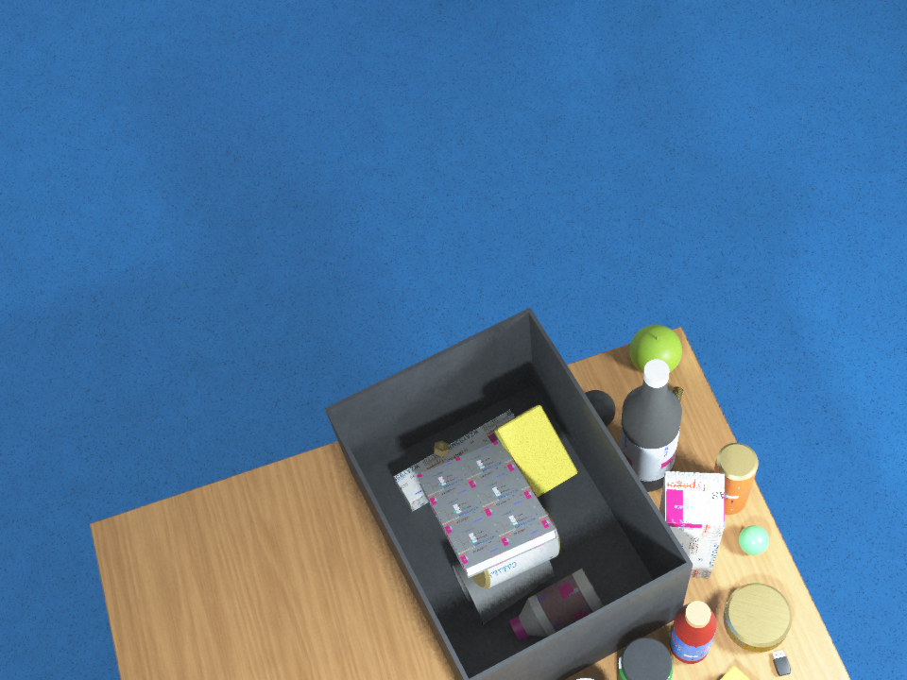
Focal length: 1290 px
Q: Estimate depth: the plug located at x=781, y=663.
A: Approx. 5.4 feet
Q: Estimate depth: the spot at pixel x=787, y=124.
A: Approx. 10.3 feet
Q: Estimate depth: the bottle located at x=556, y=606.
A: Approx. 5.5 feet
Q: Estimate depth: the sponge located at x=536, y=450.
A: Approx. 5.5 feet
